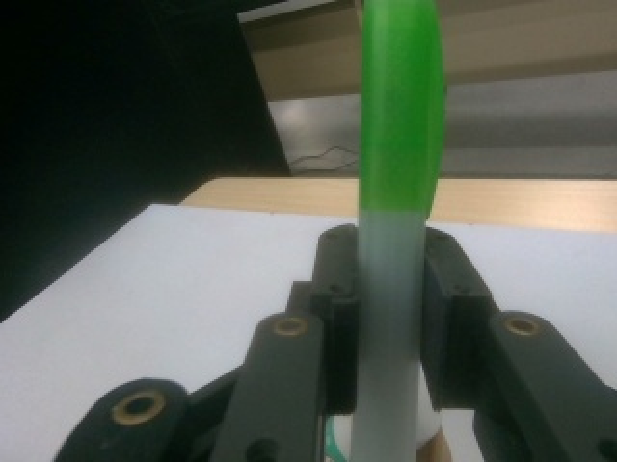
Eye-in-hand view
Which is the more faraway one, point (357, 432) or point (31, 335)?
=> Between point (31, 335) and point (357, 432), the one that lies farther from the camera is point (31, 335).
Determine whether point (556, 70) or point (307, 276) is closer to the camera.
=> Between point (556, 70) and point (307, 276), the one closer to the camera is point (307, 276).
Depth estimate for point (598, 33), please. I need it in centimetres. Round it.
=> The camera sees point (598, 33) at a depth of 116 cm.
